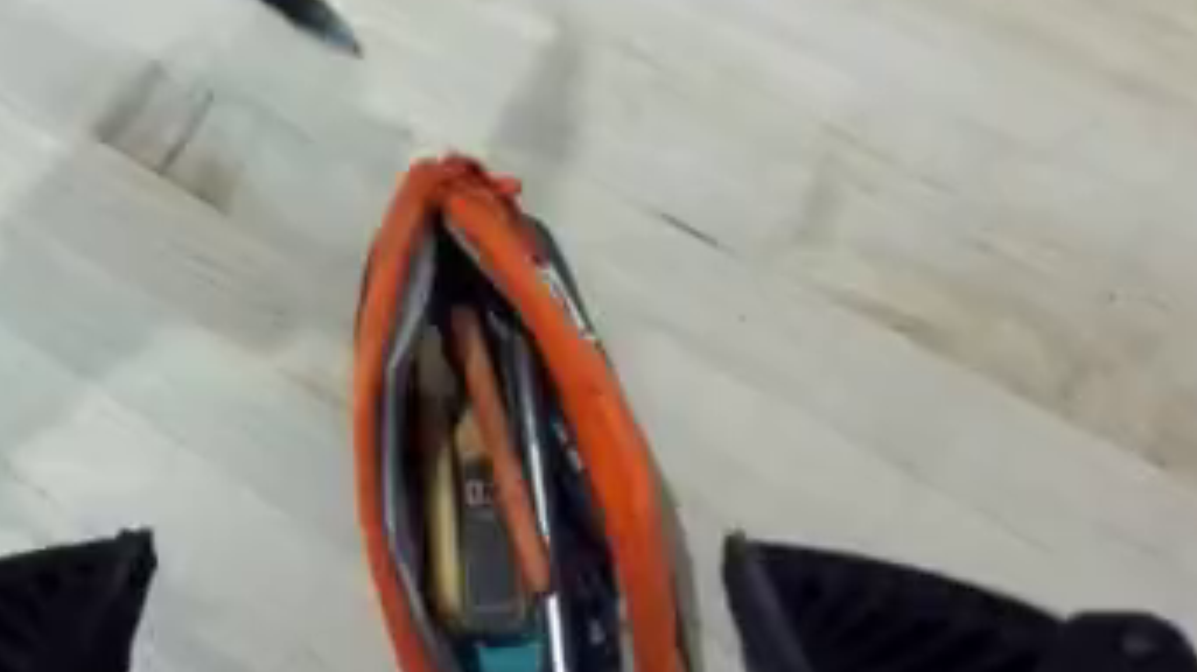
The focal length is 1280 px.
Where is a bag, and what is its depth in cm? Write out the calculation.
Location: (523, 547)
Edge pixels: (363, 515), (648, 458)
Apparent size = sqrt((648 - 363)^2 + (515 - 458)^2) = 291 px
Physical size ≈ 8.9 cm
Distance = focal length * physical size / apparent size = 1280 * 8.9 / 291 = 39.1 cm
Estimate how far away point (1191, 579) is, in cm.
43.4
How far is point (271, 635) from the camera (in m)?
0.48
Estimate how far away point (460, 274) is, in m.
0.45
